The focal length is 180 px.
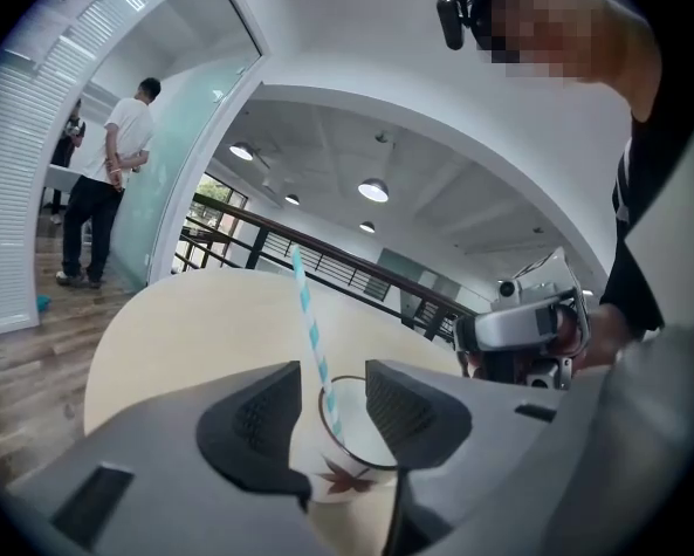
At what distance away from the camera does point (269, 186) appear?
3885 mm

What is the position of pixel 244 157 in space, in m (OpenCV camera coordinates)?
(-2.083, -2.505, 2.889)

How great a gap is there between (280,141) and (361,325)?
536.2 centimetres

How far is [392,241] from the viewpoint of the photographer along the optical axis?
258.28 inches

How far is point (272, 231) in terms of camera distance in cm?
112.4

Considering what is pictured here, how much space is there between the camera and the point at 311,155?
168.13 inches

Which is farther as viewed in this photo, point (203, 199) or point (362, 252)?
point (362, 252)

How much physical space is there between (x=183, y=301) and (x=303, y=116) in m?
4.355

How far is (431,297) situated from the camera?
1.086m

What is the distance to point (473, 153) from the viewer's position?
107.5cm

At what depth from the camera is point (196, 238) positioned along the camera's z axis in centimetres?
423.2

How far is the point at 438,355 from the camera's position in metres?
0.638

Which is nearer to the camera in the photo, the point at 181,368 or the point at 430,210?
the point at 181,368

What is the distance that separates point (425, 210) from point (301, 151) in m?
4.111

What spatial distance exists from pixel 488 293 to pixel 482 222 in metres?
3.950

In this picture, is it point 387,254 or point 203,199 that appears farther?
point 387,254

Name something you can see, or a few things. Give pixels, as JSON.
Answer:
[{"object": "striped straw", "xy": [307, 302]}, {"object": "paper cup", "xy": [339, 484]}]

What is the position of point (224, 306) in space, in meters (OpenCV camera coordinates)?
(-0.246, 0.057, 0.307)
